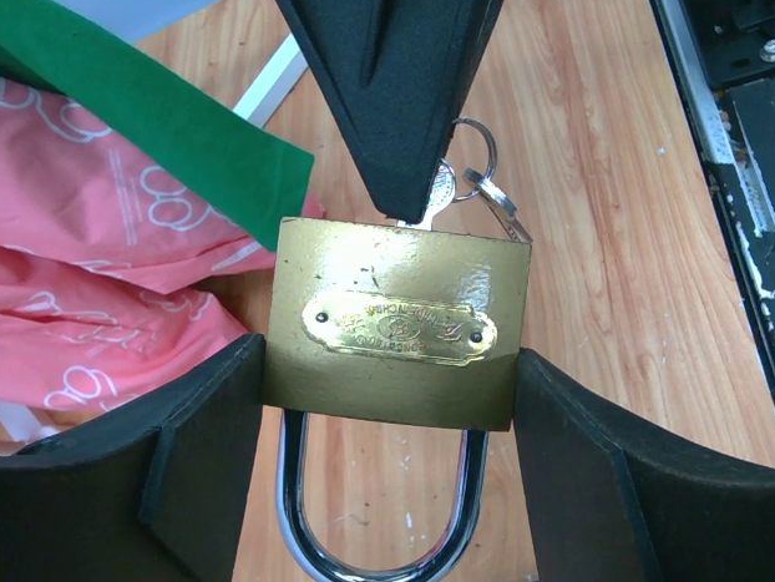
Q1. need width of the brass padlock located at (395, 317)
A1. 0.064 m

Q2. how far between the thin key located at (442, 190) and the brass padlock located at (395, 317)
A2. 0.037 m

